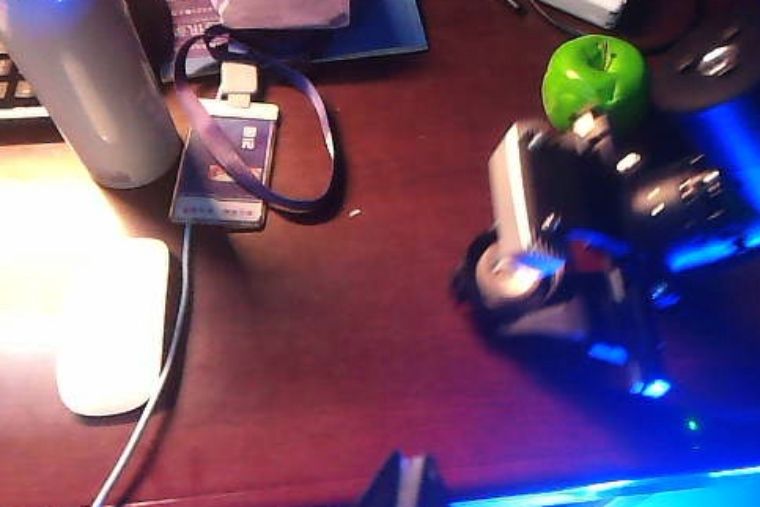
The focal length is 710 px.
> What distance is the card at pixel <228, 169> from the robot's fingertips? In centimeters, please. Leave out the unit.
44.6
> The gripper needs to line up with the mouse at pixel <114, 328>; what side-to-side move does that take? In centimeters, please. Leave out the unit. Positive means left.
21.5
> How far ahead of the fingertips is the mouse at pixel <114, 328>, measured along the gripper's pointing direction? In centimeters, please. Leave out the unit.
27.1
